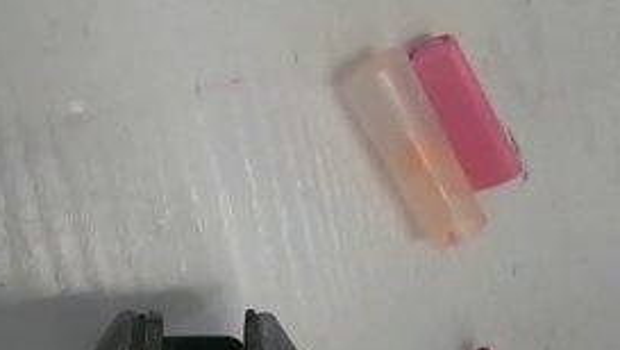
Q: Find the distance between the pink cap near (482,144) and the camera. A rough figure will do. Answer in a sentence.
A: From where the picture was taken, the pink cap near (482,144) is about 17cm away.
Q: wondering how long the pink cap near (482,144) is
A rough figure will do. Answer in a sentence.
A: The true length of the pink cap near (482,144), not its pixel size, is 3cm.
